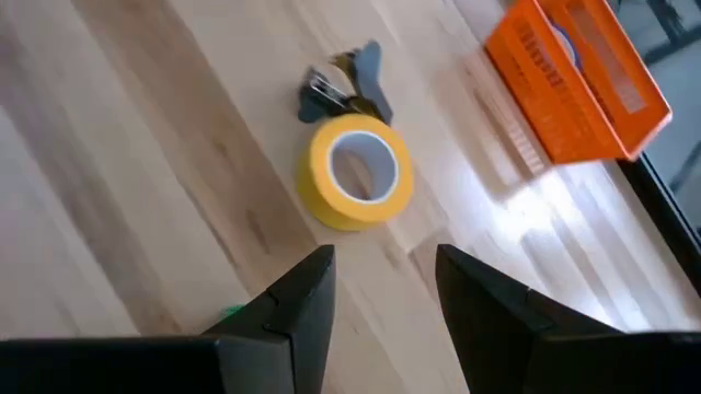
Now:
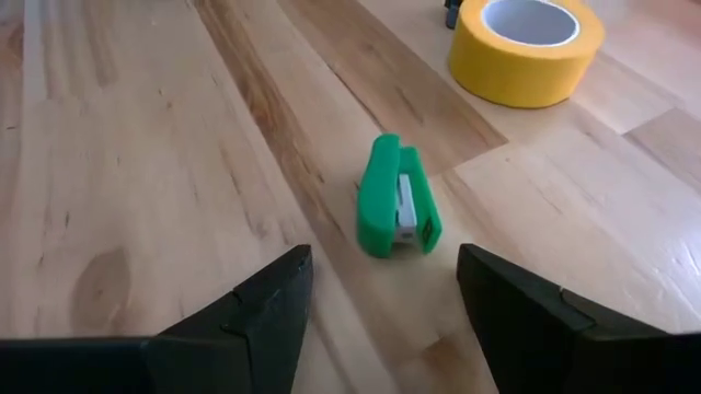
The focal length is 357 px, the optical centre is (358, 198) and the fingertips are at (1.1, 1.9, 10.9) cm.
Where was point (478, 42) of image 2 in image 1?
[315, 188]
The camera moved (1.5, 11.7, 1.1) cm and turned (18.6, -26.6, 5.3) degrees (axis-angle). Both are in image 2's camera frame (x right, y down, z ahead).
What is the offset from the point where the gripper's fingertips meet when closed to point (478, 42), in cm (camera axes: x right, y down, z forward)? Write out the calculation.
Same point in image 1: (315, 188)
Lens distortion: small
Without the rotation = (315, 188) rotated by (-18.6, 26.6, -5.3) degrees = (495, 308)
Parallax in y = 308 - 42 = 266 px
Pixels from centre = 308 - 198 = 110 px
Depth = (focal length × move down - pixels from centre × move ahead) / parallax = (357 × 11.7 - 110 × 1.1) / 266 = (4176.9 - 121) / 266 = 4055.9 / 266 = 15.2 cm
Right of the camera = (x - centre x) × depth / focal length = (478 - 358) × 15.2 / 357 = 5.1 cm
Down from the camera = (y - centre y) × depth / focal length = (42 - 198) × 15.2 / 357 = -6.6 cm
From the fingertips = (right, down, depth) - fingertips = (5.1, -6.6, 15.2) - (1.1, 1.9, 10.9) = (4.0, -8.5, 4.3) cm
Would the fingertips close on that exact spot? no
